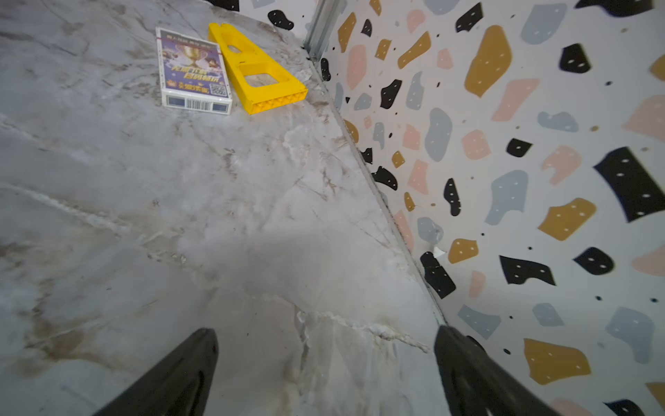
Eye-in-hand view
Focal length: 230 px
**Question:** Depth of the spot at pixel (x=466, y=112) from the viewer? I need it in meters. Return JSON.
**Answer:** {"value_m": 0.280}

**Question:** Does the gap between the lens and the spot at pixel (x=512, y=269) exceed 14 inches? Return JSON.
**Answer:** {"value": false}

